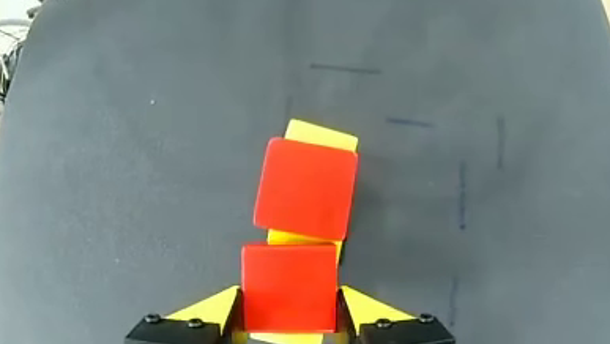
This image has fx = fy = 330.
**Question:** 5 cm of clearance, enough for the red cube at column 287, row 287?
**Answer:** yes

